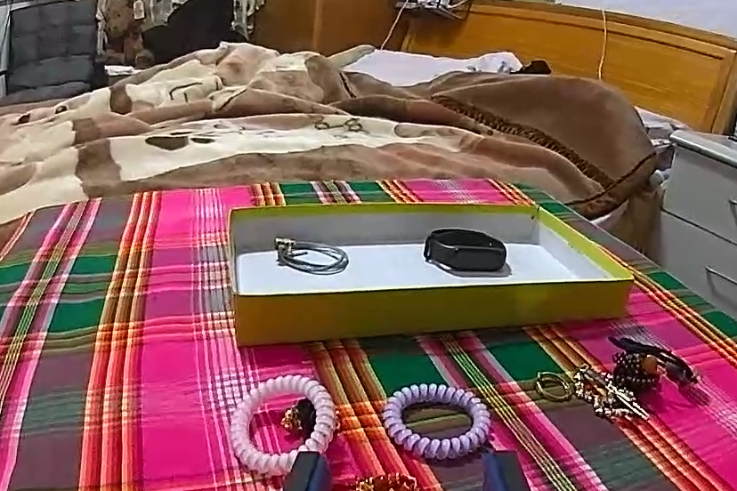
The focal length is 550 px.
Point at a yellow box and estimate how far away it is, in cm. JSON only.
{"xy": [427, 309], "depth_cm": 33.7}
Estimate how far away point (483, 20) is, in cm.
181.1
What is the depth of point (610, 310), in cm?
39.0
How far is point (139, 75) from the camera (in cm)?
134.8
